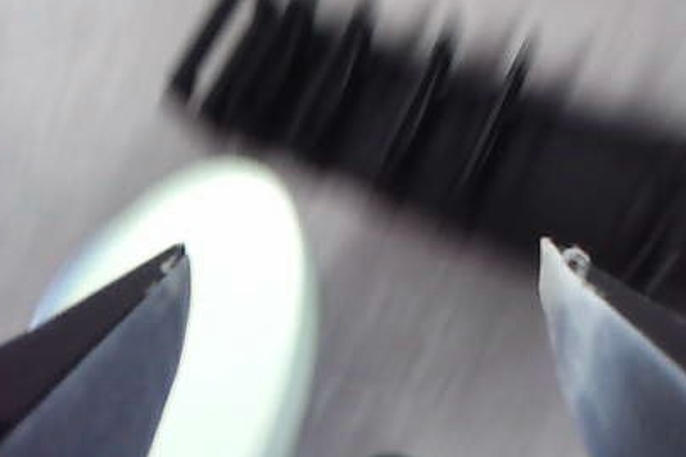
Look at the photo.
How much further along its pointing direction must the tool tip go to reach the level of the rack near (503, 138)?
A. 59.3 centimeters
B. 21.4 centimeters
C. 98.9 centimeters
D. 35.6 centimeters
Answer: D.
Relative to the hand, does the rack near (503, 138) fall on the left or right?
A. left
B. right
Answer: B.
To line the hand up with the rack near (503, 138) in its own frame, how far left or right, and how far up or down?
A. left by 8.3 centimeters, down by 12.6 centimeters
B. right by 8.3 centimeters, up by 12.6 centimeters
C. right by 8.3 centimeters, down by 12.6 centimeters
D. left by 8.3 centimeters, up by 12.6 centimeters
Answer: C.
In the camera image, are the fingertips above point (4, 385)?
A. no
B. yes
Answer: B.
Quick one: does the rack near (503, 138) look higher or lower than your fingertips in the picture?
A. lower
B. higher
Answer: B.
